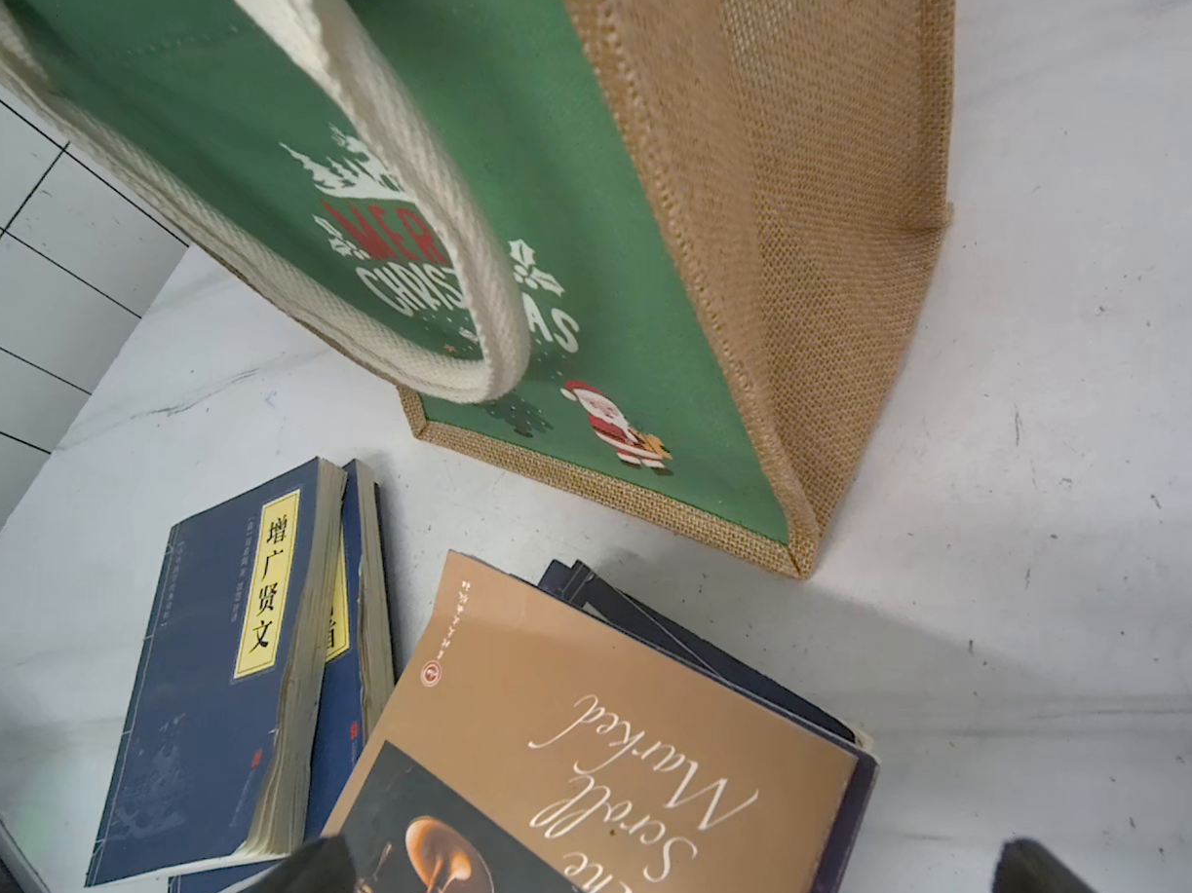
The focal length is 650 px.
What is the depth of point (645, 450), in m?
0.28
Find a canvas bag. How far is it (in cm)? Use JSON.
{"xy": [569, 158], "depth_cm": 14.5}
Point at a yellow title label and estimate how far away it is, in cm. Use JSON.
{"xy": [277, 536], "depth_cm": 35.3}
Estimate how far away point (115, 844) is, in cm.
31.9
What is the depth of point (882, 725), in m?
0.24
